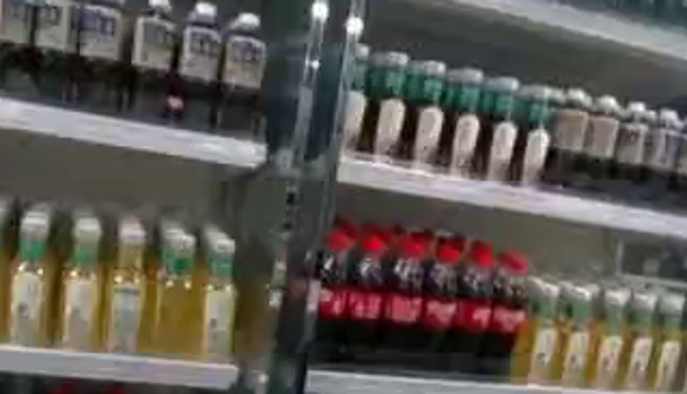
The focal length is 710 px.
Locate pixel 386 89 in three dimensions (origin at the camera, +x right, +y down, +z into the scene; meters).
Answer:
(0.071, -0.184, 1.275)

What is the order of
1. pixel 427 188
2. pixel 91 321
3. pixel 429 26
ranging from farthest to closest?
pixel 429 26 → pixel 427 188 → pixel 91 321

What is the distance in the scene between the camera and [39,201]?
1.299 meters

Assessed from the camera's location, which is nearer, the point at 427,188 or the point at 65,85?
the point at 65,85

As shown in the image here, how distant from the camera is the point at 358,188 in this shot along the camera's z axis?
1490mm

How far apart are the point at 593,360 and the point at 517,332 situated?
7.09 inches

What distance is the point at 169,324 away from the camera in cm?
110.9

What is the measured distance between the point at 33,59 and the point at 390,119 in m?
0.586

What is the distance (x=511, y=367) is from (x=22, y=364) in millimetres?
873

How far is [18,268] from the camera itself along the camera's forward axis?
1.027 meters

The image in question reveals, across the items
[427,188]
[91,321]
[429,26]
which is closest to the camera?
[91,321]

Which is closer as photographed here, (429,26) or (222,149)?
(222,149)

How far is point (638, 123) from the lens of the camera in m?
1.436

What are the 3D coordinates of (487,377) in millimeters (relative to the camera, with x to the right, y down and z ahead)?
(266, 337, 1316)

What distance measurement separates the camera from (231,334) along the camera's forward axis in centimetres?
114.4

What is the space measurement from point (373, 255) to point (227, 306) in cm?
27.4

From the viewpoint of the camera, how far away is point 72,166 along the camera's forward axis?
1320 mm

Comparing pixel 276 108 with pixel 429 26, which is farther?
pixel 429 26

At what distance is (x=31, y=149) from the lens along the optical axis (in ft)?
4.234

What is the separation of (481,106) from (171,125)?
565 millimetres

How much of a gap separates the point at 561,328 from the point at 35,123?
0.992 m

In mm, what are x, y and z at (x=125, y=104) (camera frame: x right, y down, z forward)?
(-348, -146, 1132)

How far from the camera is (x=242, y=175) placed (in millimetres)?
1279
